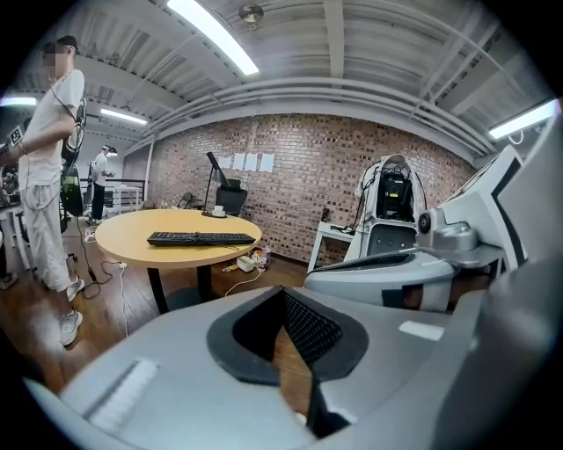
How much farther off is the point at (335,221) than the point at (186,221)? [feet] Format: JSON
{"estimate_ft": 3.5}

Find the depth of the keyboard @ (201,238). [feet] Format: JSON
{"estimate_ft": 1.6}

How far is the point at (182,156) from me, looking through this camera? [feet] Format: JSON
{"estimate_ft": 8.7}

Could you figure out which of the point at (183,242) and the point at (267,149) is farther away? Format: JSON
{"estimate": "point at (267,149)"}

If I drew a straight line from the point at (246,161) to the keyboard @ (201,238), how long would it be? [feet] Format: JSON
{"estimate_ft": 6.6}

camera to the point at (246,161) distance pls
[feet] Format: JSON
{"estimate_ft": 7.0}

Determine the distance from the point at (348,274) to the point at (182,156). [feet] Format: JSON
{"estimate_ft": 12.9}

